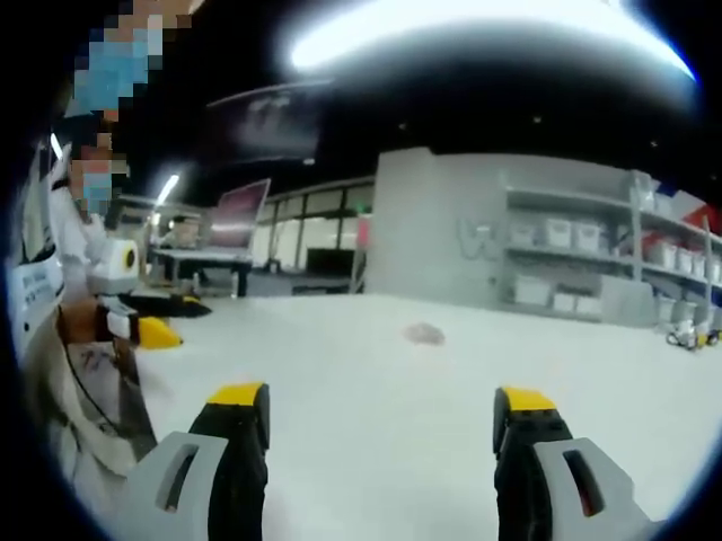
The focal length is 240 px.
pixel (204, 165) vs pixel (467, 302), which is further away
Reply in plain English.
Farther: pixel (467, 302)
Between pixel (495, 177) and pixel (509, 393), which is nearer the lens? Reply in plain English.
The nearer one is pixel (509, 393).
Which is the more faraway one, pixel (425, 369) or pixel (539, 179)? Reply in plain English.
The farther one is pixel (539, 179).
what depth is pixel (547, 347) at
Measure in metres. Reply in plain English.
Pixel (547, 347) sits about 0.433 m away.
